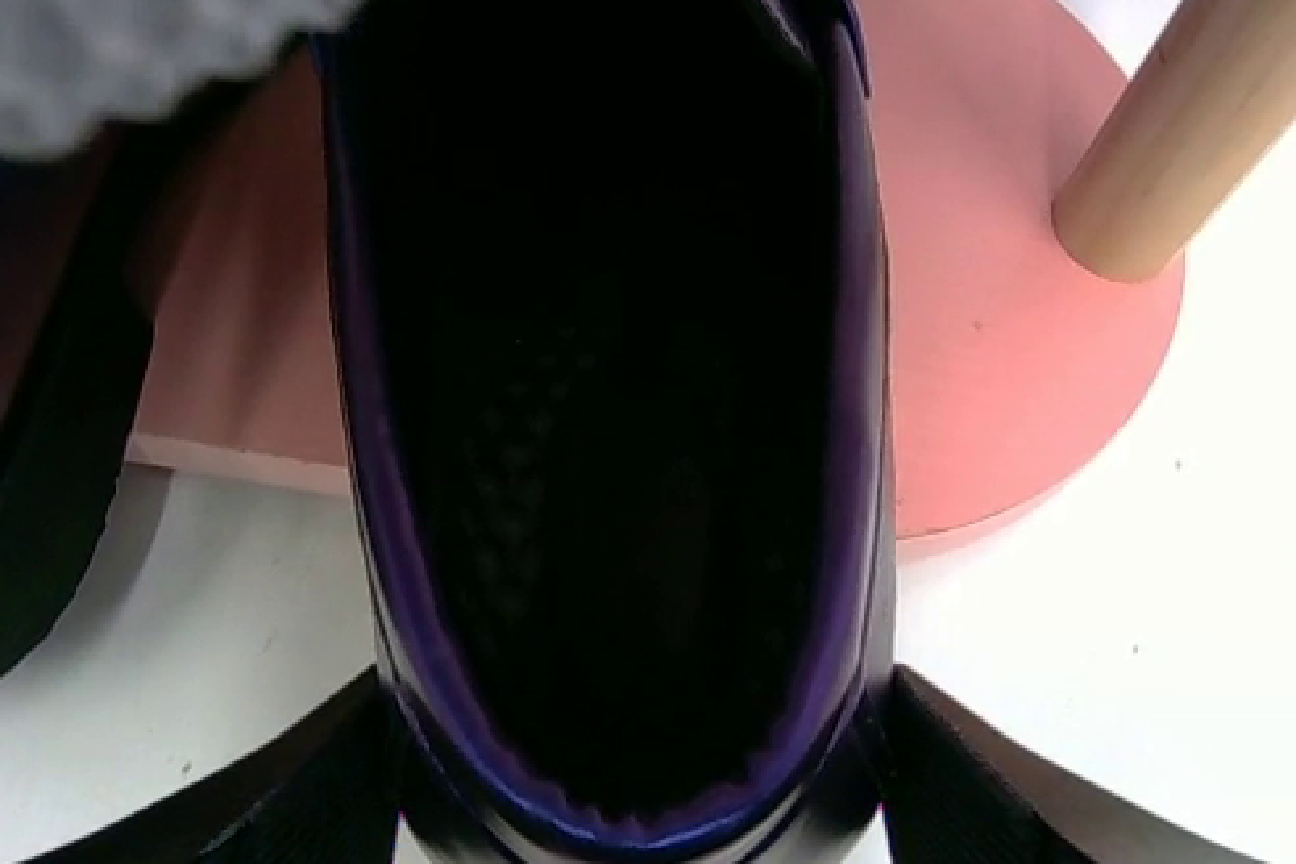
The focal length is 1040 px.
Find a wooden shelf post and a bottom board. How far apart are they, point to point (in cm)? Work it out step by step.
Wooden shelf post: at (1218, 96), depth ≈ 18.5 cm
Bottom board: at (1007, 333), depth ≈ 22.5 cm
Gap in the image plane ≈ 4.2 cm
Depth gap = 22.5 - 18.5 = 4.0 cm
Straight-line distance = √(gap in the image plane² + depth gap²) = √(4.2² + 4.0²) = 5.8 cm
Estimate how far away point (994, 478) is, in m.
0.21
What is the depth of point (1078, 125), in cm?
24.2
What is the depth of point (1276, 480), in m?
0.25
